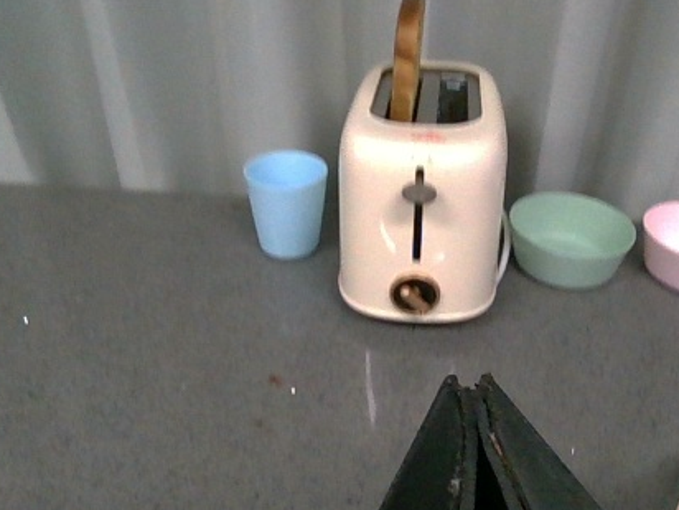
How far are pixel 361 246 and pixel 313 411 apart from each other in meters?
0.129

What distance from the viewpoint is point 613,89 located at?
658 millimetres

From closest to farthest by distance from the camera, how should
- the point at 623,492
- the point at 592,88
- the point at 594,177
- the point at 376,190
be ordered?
the point at 623,492 < the point at 376,190 < the point at 592,88 < the point at 594,177

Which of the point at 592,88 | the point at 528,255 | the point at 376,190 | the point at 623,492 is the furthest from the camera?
the point at 592,88

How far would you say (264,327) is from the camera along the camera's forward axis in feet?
1.824

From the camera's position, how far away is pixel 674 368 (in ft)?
1.653

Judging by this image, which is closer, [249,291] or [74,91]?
[249,291]

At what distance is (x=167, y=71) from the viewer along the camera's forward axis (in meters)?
0.711

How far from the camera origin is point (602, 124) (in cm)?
68.0

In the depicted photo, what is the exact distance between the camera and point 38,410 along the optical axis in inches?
19.02

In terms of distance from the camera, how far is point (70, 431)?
464 millimetres

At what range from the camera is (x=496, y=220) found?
0.501 meters

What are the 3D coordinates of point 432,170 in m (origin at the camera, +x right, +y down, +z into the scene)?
(0.066, -0.059, 0.461)

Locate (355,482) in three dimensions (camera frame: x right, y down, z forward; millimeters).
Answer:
(10, 145, 419)

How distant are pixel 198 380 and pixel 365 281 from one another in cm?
14.7

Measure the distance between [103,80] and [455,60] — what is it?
1.185 ft

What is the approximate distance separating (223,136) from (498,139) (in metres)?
0.369

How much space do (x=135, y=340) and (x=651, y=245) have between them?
468 mm

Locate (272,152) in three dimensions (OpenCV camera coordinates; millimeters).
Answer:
(-64, -100, 652)

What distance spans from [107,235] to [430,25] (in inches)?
15.19

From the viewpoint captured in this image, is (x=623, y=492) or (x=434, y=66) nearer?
(x=623, y=492)

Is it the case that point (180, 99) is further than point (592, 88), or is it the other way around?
point (180, 99)

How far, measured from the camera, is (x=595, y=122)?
677 millimetres
